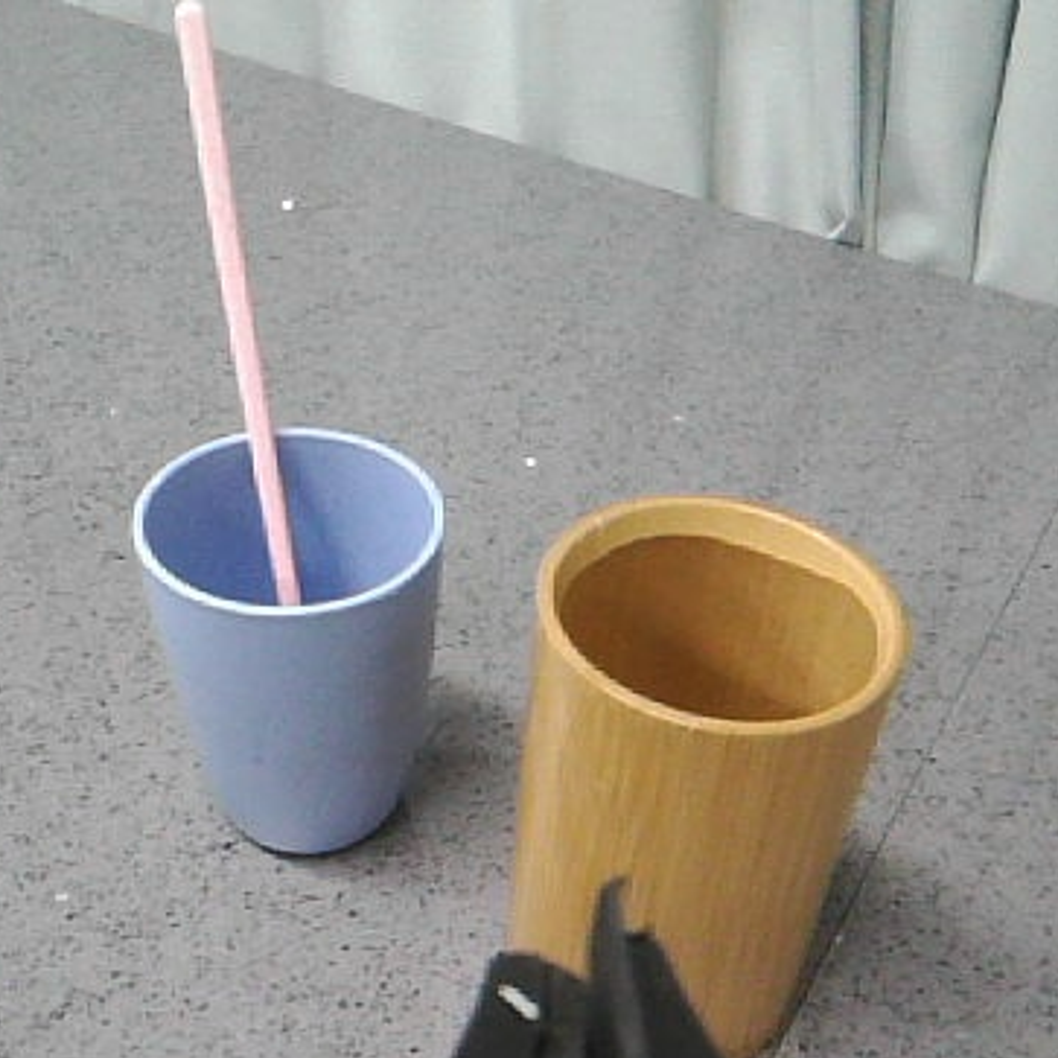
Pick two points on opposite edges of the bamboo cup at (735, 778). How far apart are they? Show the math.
Physical size ≈ 7.5 cm
Edges: (527, 711), (849, 816)
Size in pixels = √((849 − 527)² + (816 − 711)²) = 339 px
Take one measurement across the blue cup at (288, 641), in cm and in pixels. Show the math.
Physical size ≈ 6.8 cm
Edges: (164, 641), (432, 641)
Size in pixels = 432 − 164 = 268 px
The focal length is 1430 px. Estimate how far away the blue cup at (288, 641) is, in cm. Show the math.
Depth = focal length × physical size / size in pixels = 1430 × 6.8 / 268 = 36.3 cm
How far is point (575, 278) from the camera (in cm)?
70.1
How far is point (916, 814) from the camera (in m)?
0.452
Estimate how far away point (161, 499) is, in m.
0.374
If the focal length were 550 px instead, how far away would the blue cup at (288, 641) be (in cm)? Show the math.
Depth = focal length × physical size / size in pixels = 550 × 6.8 / 268 = 14.0 cm
